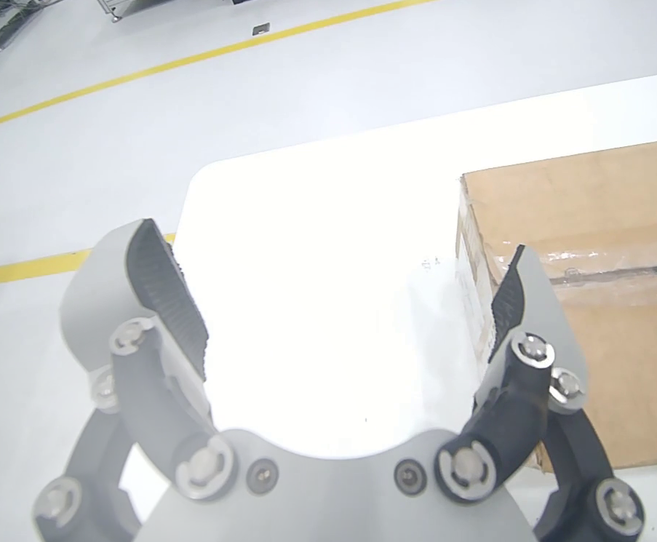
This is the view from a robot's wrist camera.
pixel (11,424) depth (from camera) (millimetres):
1229
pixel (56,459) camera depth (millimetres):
1137
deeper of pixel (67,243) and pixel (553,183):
pixel (67,243)
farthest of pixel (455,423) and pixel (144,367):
pixel (455,423)
